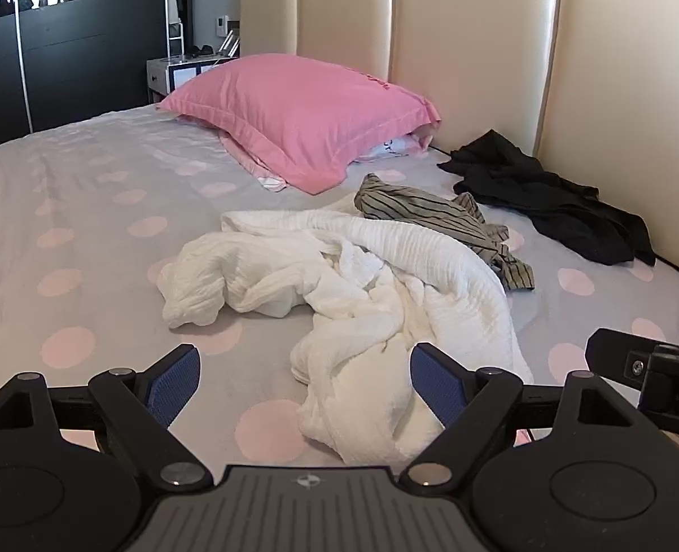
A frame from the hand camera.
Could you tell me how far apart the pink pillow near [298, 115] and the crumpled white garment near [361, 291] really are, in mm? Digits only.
521

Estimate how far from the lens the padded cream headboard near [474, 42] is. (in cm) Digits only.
80.2

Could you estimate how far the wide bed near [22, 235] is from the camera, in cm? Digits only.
58.3

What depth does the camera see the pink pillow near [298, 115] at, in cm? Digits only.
84.6

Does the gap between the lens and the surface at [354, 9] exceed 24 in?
Yep

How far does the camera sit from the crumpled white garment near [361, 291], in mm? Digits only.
481

